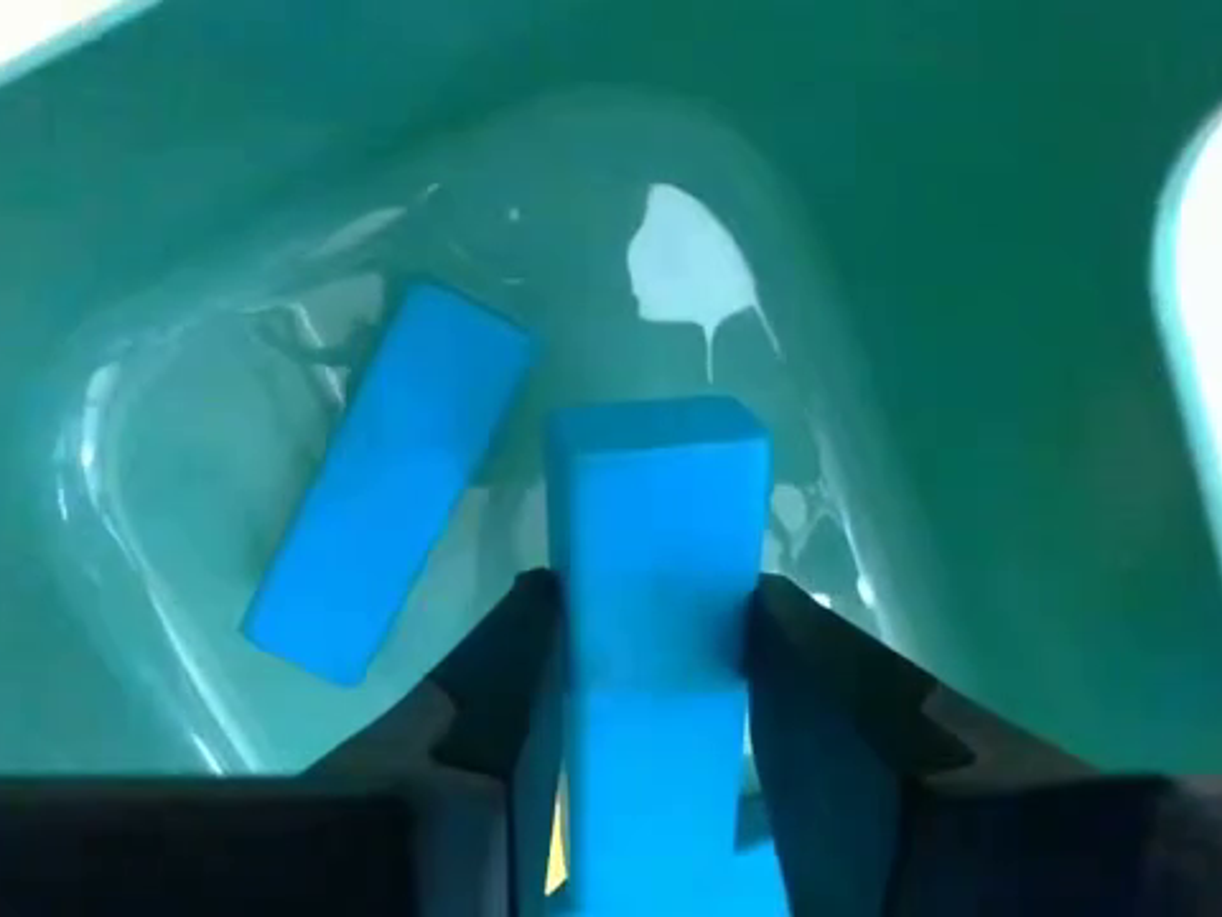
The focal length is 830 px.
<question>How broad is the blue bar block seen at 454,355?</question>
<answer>0.9 in</answer>
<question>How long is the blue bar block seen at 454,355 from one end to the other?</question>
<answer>2.9 in</answer>
